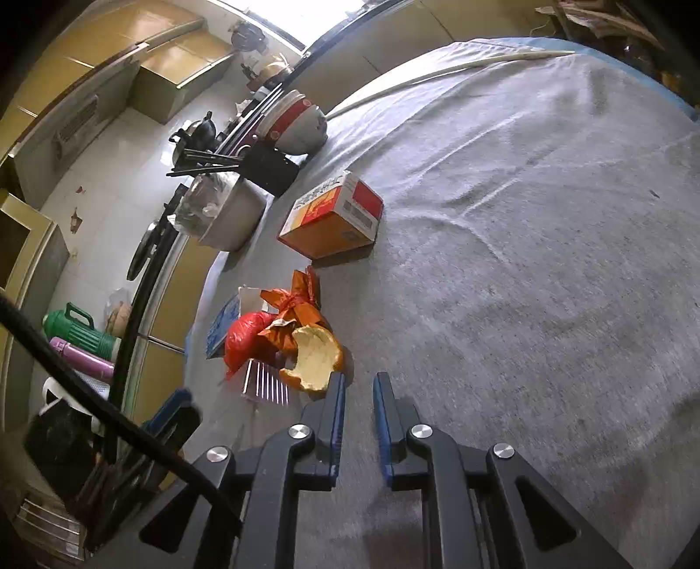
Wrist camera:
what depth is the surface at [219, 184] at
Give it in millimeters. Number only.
421
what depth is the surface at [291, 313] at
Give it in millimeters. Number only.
215
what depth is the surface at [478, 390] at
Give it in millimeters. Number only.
115
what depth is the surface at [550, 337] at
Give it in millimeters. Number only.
99
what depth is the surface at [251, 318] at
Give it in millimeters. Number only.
217
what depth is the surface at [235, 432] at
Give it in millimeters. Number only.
254
